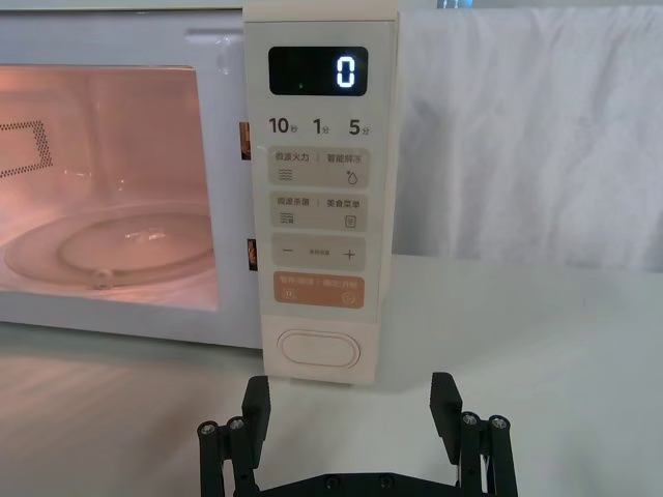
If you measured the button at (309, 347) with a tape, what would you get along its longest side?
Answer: About 5.7 cm
